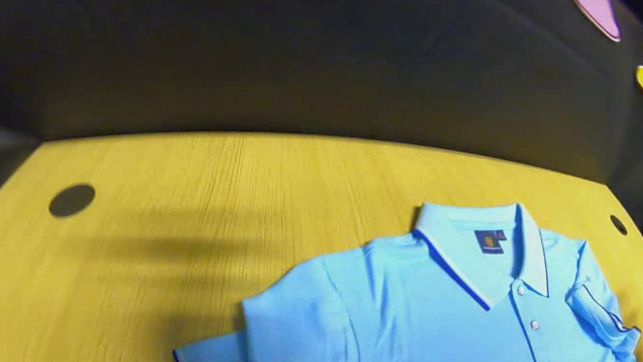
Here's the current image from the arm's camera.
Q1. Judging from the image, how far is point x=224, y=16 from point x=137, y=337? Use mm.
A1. 287 millimeters

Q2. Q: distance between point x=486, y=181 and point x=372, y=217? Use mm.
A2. 201 millimeters

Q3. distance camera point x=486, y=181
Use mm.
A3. 377 millimeters

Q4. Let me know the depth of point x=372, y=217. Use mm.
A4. 286 millimeters

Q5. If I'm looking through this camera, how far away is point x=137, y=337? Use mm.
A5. 152 millimeters

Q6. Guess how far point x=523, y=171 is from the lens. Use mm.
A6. 428 millimeters

